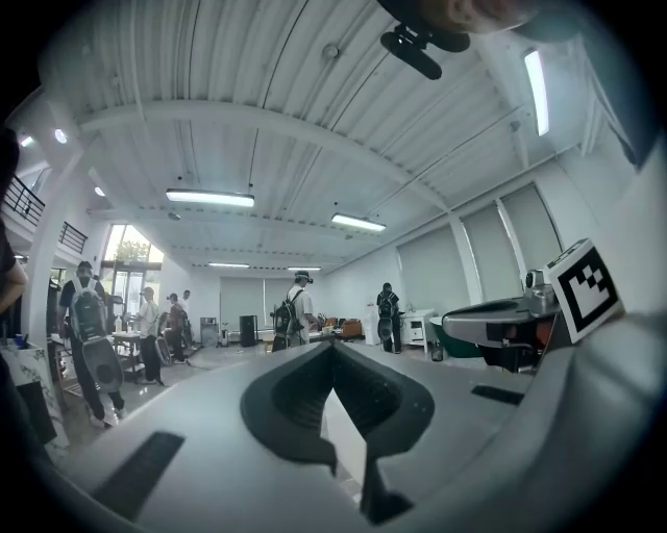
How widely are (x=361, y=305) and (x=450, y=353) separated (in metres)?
3.346

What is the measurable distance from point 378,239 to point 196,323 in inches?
251.73

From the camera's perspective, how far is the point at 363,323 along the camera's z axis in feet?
16.178

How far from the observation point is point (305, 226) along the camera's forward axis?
331.6 centimetres

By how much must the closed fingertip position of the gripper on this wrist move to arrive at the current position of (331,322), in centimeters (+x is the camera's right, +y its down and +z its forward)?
(1.5, 217.6, 598.6)

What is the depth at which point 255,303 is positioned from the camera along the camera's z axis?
4.939m

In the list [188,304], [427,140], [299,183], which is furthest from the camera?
[188,304]

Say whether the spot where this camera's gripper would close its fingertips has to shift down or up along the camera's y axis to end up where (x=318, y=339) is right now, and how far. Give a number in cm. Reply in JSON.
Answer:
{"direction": "down", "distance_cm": 103.2}

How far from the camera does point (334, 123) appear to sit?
4.395 ft

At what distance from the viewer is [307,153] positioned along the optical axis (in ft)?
5.561

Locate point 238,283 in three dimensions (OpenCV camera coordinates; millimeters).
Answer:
(-3055, 566, 4737)

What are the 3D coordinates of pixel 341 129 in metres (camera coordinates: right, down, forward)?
(0.110, -1.519, 1.423)

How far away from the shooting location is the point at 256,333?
4.797 metres

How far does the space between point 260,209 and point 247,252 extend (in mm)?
2238

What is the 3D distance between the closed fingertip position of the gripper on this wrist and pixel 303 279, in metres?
2.125

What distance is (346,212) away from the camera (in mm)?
3095

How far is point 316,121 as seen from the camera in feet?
4.250

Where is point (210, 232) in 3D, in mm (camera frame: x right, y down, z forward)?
(-2760, -773, 3045)

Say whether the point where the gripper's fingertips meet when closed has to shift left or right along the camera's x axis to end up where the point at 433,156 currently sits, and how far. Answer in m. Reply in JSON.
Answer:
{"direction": "right", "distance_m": 1.450}

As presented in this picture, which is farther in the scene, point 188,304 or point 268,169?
point 188,304

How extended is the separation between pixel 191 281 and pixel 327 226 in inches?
188.35

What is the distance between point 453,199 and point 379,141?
223.8cm

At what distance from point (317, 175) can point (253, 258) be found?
134.39 inches

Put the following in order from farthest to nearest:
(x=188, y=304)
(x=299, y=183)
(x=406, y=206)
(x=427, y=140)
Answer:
(x=188, y=304)
(x=406, y=206)
(x=299, y=183)
(x=427, y=140)

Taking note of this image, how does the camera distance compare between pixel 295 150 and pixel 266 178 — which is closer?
pixel 295 150

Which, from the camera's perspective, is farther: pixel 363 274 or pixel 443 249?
pixel 363 274

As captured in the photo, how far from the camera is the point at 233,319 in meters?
4.525
